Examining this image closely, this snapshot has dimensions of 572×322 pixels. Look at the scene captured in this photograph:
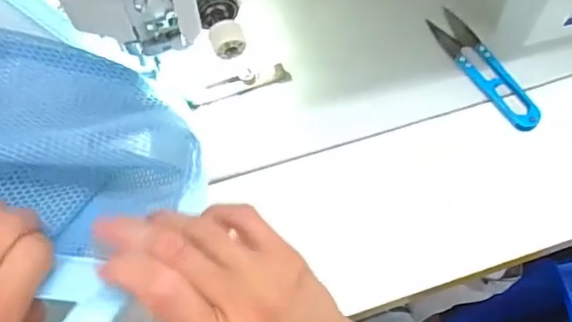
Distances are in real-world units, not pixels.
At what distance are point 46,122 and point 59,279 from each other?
11.5cm

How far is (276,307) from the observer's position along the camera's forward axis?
266 mm

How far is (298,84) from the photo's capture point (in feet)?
1.464

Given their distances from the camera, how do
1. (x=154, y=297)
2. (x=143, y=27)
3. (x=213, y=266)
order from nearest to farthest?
(x=154, y=297) < (x=213, y=266) < (x=143, y=27)

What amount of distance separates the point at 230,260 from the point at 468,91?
263 mm

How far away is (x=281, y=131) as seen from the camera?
0.438 meters

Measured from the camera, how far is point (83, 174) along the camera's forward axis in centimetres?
36.1

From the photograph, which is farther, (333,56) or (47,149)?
(333,56)

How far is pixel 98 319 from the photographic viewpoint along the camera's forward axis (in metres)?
0.267

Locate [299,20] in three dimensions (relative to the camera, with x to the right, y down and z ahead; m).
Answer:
(0.011, -0.107, 0.458)

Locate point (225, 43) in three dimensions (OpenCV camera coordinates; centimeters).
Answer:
(-3.1, -6.0, 30.5)

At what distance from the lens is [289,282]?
0.914 feet

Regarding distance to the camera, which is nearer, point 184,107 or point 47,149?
point 47,149

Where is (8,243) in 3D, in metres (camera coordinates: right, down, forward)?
(-0.134, 0.041, 0.274)

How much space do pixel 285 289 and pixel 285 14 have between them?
9.93 inches

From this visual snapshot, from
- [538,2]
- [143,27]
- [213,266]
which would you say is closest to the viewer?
[213,266]

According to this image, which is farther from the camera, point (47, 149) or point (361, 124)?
point (361, 124)

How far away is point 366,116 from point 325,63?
5.2cm

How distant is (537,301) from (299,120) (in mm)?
778

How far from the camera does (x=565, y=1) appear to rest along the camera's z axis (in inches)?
16.95

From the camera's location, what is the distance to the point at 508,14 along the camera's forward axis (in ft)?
1.480

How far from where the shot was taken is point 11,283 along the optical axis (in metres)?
0.262

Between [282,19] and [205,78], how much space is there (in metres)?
0.076
